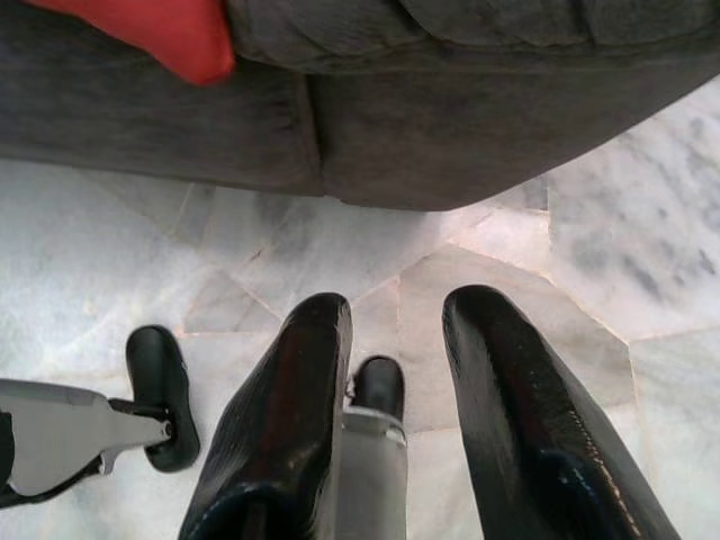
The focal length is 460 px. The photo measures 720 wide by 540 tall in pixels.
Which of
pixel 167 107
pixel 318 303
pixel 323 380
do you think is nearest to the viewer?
pixel 323 380

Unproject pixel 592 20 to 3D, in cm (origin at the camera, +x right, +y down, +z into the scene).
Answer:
(7.2, -7.5, 14.1)

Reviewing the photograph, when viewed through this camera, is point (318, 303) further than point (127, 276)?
No

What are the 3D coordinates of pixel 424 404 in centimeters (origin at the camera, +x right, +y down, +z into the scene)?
(9.0, 19.3, 62.5)

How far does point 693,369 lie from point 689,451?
4.41 inches

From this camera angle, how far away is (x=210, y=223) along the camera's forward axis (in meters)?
0.649

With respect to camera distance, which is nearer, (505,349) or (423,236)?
(505,349)

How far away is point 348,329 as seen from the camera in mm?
95

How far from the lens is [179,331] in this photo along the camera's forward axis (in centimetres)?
63.8

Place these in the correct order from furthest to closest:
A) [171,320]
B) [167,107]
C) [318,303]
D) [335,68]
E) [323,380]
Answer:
[171,320] → [167,107] → [335,68] → [318,303] → [323,380]

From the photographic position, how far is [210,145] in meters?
0.313

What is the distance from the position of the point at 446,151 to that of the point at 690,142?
0.575 m

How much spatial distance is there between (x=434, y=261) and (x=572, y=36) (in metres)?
0.506

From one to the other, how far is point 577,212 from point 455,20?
585 millimetres

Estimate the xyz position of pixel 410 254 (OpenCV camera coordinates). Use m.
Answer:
(0.072, -0.013, 0.649)

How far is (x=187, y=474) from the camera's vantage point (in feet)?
2.051

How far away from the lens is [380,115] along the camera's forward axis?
10.67 inches

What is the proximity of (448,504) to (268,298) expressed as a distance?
371mm

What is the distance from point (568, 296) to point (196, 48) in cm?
59.7

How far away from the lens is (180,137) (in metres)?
0.304

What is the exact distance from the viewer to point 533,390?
0.206ft

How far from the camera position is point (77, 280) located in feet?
2.107
